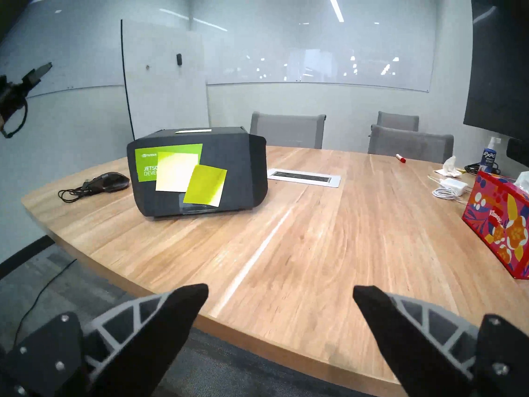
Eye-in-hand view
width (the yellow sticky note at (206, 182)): 0.065 meters
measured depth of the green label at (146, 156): 0.413 meters
